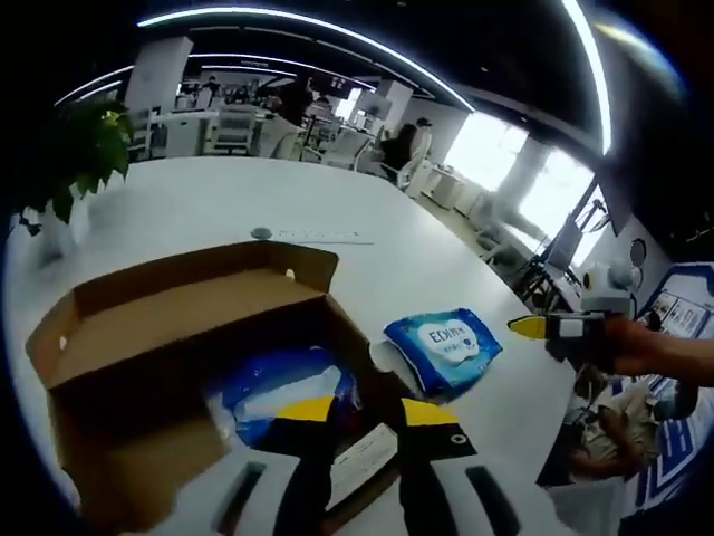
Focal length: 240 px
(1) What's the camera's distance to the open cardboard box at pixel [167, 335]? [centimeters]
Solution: 12.3
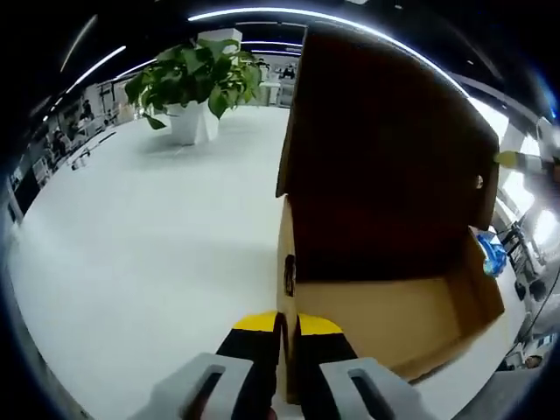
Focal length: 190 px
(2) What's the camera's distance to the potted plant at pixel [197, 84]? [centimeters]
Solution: 26.1
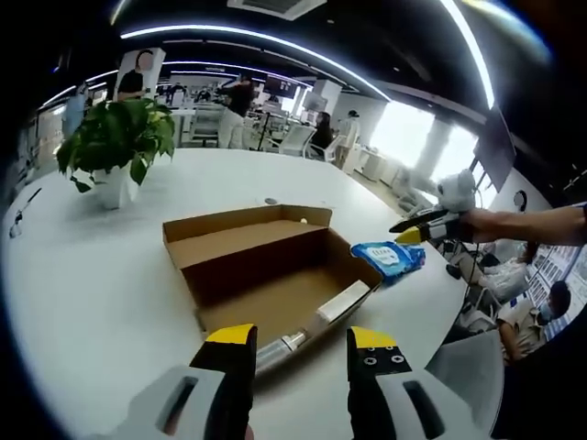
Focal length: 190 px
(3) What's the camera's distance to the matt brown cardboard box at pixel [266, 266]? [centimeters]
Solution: 32.1
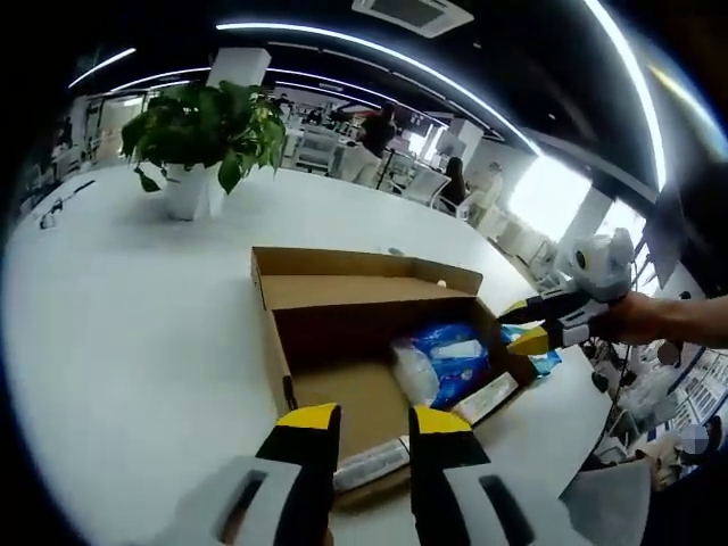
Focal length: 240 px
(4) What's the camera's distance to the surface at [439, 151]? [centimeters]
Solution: 300.1
